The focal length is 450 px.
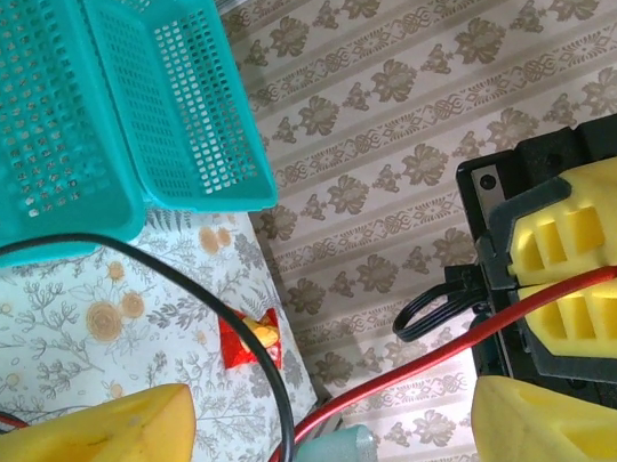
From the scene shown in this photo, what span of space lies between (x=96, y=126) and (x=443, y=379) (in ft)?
2.03

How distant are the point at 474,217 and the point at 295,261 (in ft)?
2.08

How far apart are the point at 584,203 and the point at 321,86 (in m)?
0.68

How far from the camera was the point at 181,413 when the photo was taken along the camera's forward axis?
0.09 metres

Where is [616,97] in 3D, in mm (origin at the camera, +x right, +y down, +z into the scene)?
(425, -185, 596)

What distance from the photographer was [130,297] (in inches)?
18.27

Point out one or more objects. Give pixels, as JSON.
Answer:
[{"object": "black cable", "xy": [201, 296]}]

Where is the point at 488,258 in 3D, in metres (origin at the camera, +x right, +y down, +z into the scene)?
(0.058, 0.009, 0.141)

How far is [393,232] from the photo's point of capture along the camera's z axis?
72.6 cm

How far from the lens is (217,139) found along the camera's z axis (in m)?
0.63

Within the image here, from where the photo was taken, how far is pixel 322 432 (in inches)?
28.31

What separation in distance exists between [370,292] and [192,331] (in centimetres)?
32.9

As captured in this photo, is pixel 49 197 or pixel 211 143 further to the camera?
pixel 211 143

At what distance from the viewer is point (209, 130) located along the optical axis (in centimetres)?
63.2

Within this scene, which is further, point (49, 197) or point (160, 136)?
point (160, 136)

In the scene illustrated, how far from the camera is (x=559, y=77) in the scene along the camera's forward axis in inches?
24.33

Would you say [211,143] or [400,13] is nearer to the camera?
[211,143]

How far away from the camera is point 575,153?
0.501 ft
